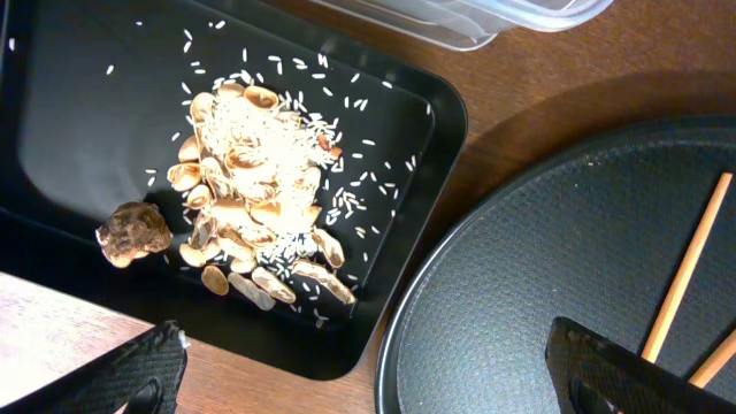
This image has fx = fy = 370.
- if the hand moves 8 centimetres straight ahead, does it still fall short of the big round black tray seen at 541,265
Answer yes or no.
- yes
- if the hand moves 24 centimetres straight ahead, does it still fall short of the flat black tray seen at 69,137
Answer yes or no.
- no
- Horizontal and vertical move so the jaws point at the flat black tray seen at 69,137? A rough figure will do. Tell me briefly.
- 19 centimetres left and 1 centimetre up, roughly.
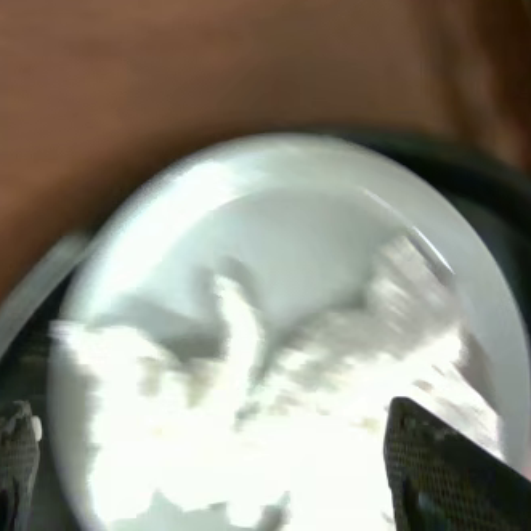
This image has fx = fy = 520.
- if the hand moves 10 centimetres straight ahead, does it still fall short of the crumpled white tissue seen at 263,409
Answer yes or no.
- no
